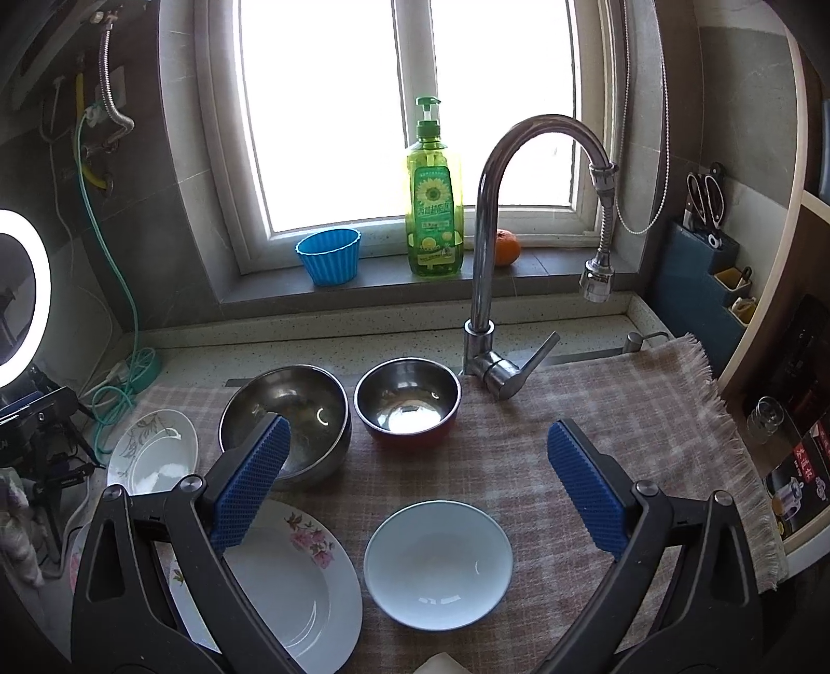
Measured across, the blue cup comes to 0.10 m.
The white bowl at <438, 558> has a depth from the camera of 0.22 m.
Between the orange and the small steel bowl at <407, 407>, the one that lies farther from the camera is the orange.
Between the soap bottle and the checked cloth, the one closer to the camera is the checked cloth.
